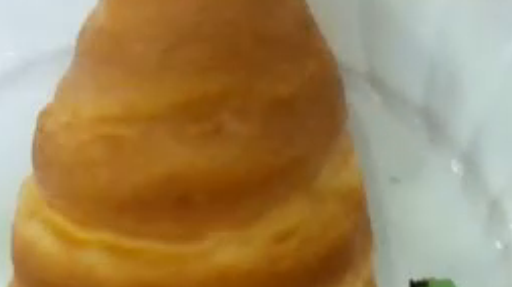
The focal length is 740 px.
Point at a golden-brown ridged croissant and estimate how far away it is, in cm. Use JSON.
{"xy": [195, 237], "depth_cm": 10.4}
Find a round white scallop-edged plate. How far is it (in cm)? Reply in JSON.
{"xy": [500, 116], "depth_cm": 12.8}
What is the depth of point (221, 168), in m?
0.102
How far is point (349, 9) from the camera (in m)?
0.125
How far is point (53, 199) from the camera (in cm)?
11.0
